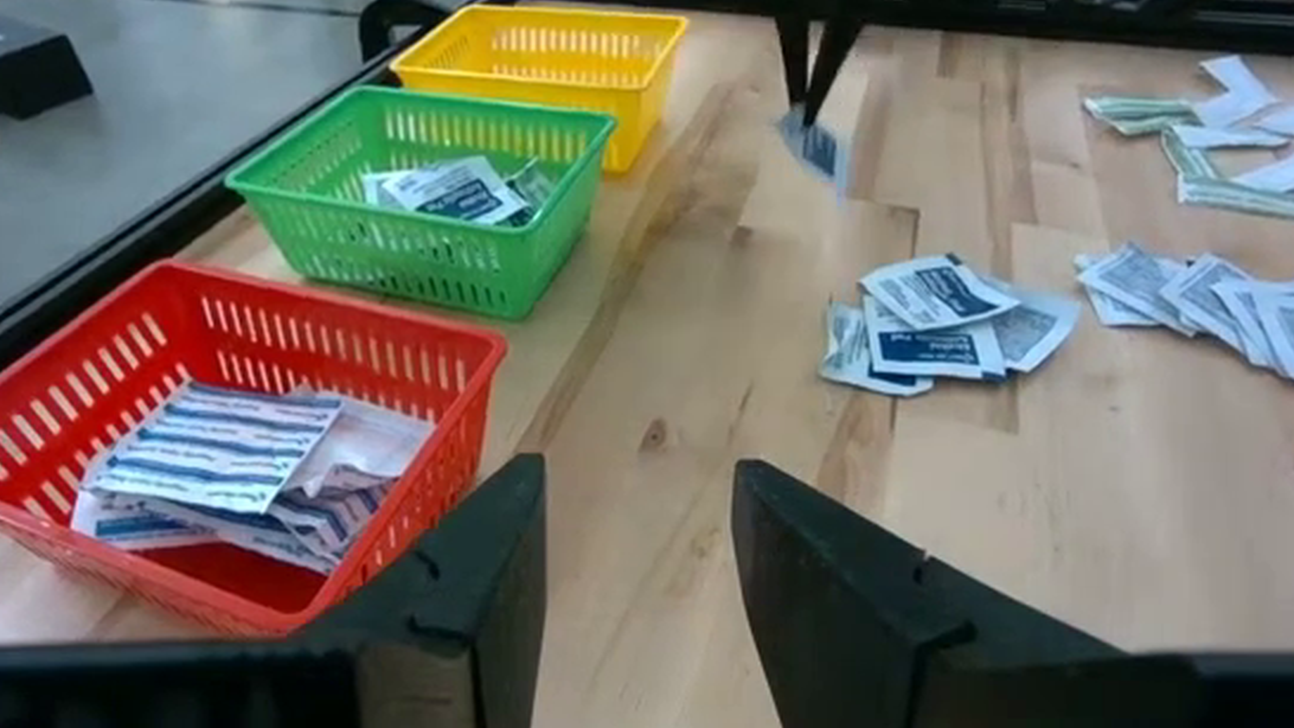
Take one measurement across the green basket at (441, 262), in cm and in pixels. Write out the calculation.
Real size: about 16.2 cm
Opposite edges: (235, 170), (586, 221)
Size in pixels = sqrt((586 - 235)^2 + (221 - 170)^2) = 355 px
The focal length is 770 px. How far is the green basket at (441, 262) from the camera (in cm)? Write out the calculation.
Distance from the camera = focal length * real size / size in pixels = 770 * 16.2 / 355 = 35.1 cm
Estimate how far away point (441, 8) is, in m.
0.59
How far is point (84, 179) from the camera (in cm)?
230.0
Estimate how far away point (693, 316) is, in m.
0.34
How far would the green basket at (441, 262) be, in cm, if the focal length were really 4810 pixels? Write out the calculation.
Distance from the camera = focal length * real size / size in pixels = 4810 * 16.2 / 355 = 219.5 cm
